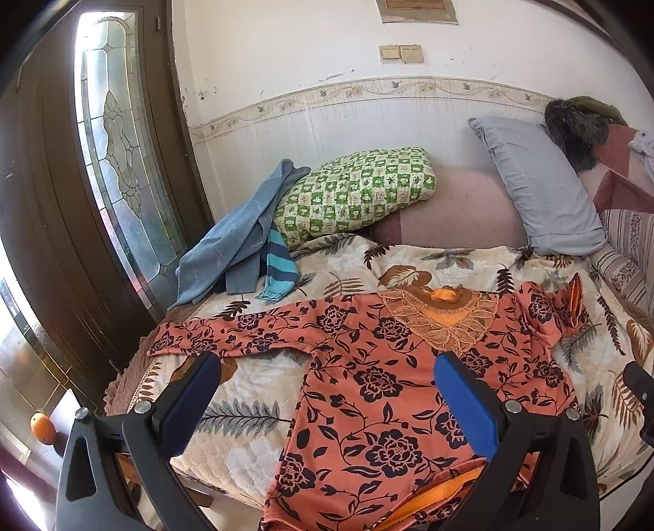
The depth of point (529, 188) is 21.1 inches.
Between point (309, 252) and point (246, 152), the one lying at greater depth is point (246, 152).
The image puts point (338, 137) at a depth of 37.1 inches.
Judging by eye, point (326, 174) is 30.9 inches from the camera.
Along the camera's viewing axis, point (240, 380) is 16.4 inches out.
A straight line from point (326, 174) to point (529, 188) would be 26.3 inches long.
